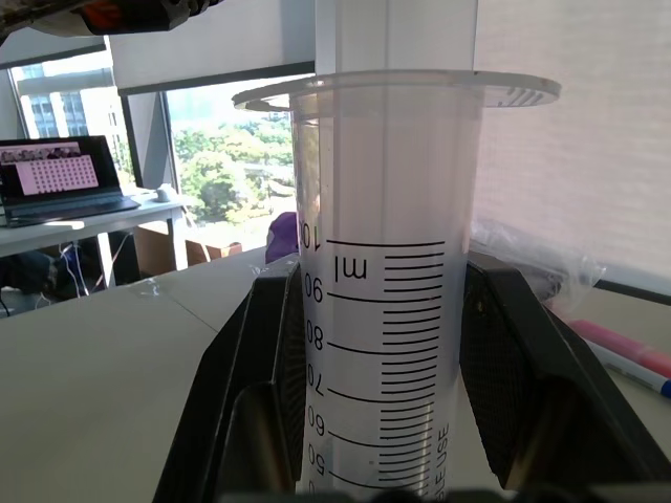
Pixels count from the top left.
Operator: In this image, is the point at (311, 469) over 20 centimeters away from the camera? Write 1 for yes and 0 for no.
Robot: 0
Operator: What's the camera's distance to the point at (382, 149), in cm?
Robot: 6.9 centimeters
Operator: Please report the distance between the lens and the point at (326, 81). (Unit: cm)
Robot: 6.7 centimeters
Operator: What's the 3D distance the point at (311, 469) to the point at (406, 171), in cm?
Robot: 6.6 centimeters
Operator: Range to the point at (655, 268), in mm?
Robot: 551 millimeters
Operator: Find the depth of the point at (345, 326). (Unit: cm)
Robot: 7.7 centimeters
